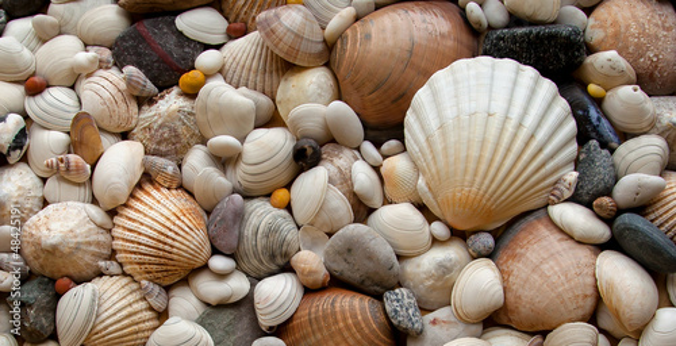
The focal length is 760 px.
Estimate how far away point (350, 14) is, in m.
0.46
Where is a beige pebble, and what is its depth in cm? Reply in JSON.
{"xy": [637, 189], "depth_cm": 40.7}
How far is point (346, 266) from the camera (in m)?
0.43
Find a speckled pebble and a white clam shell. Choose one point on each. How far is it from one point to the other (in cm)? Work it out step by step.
Speckled pebble: pixel (403, 311), depth ≈ 42.2 cm
White clam shell: pixel (626, 289), depth ≈ 39.6 cm
Offset in the image plane ≈ 11.6 cm
Depth offset = 42.2 - 39.6 = 2.6 cm
Total distance = sqrt(offset in the image plane^2 + depth offset^2) = sqrt(11.6^2 + 2.6^2) = 11.9 cm
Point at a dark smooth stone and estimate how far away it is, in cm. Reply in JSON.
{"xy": [540, 47], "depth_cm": 43.0}
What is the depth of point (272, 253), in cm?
44.3
